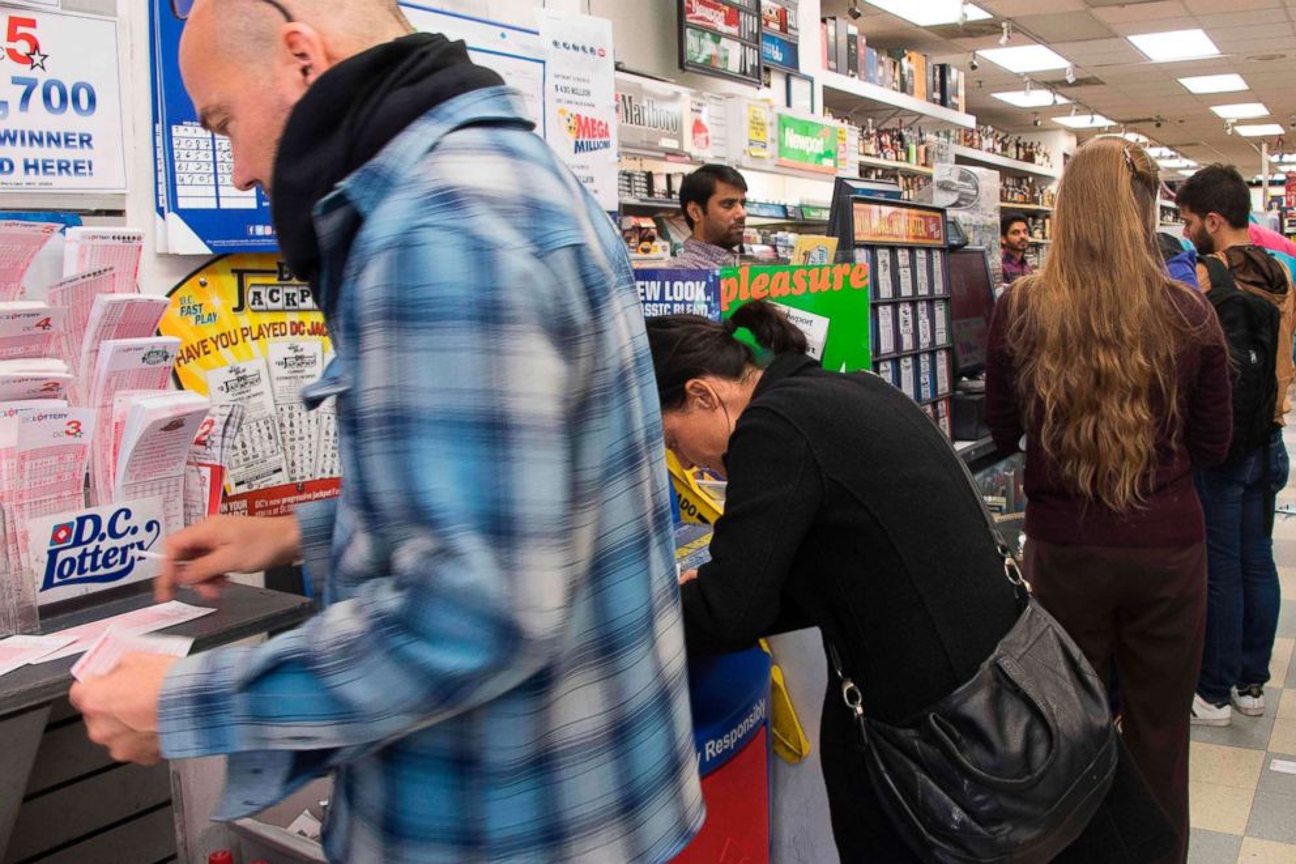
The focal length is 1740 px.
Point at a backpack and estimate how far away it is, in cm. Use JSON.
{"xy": [1248, 357], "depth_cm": 411.4}
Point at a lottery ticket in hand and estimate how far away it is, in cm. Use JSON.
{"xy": [123, 647], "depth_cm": 198.3}
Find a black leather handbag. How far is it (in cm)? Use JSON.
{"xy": [997, 745], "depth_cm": 217.2}
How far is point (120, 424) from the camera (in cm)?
245.6
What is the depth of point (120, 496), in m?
2.437
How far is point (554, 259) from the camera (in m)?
1.688
